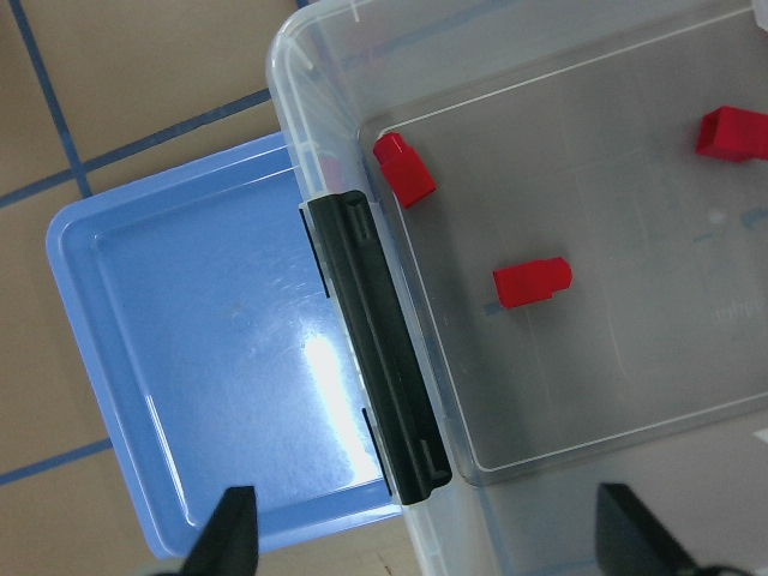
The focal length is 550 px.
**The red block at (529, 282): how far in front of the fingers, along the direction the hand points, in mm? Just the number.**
284

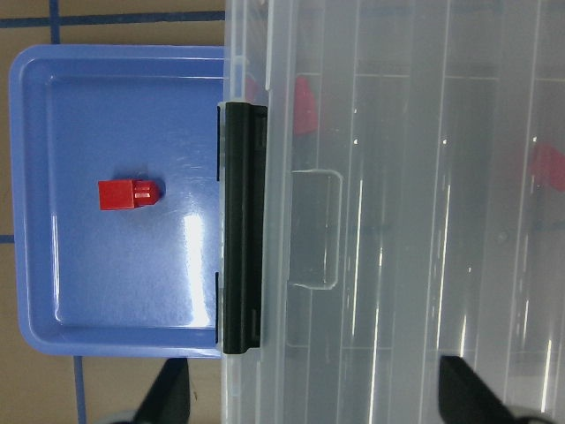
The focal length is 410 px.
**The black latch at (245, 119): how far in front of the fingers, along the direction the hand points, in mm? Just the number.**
133

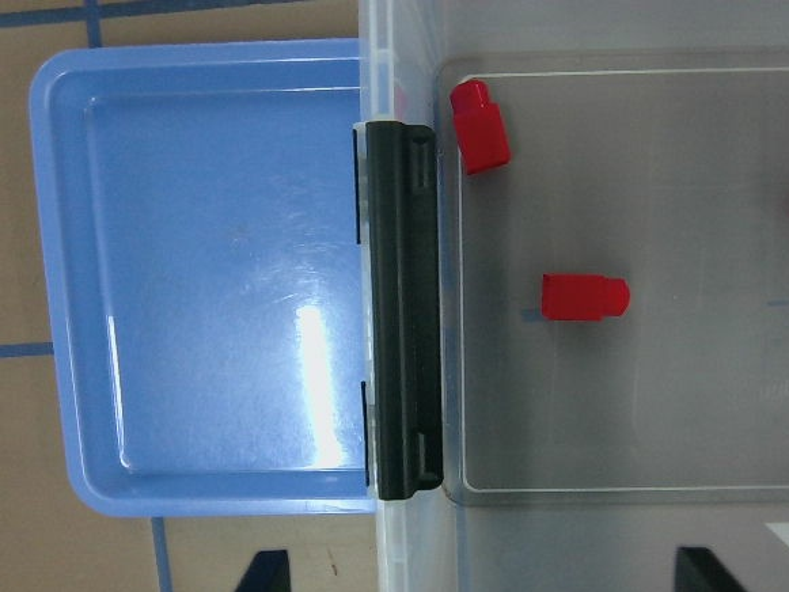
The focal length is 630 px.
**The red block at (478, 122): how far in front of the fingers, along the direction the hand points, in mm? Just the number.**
275

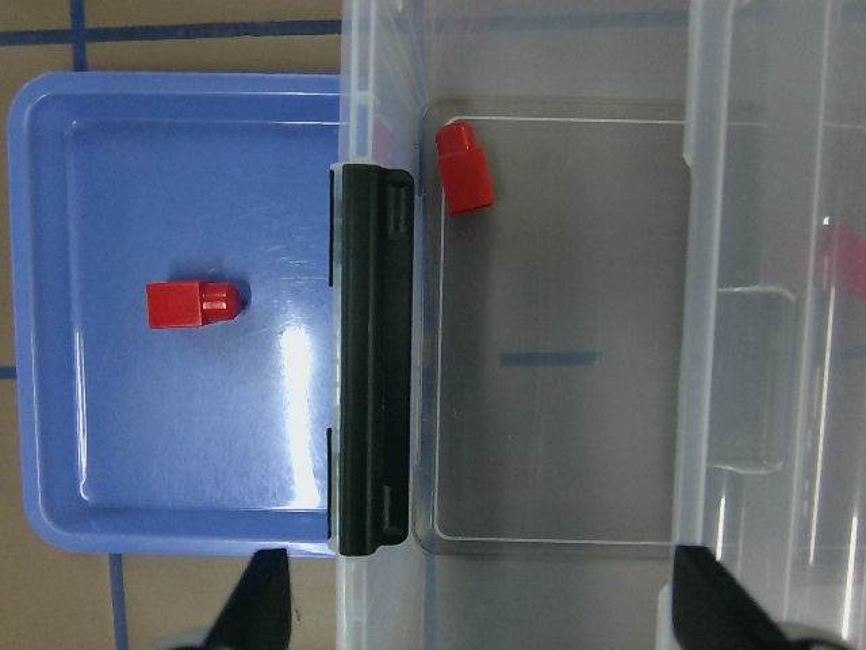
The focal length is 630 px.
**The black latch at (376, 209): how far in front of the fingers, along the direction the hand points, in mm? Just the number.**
132

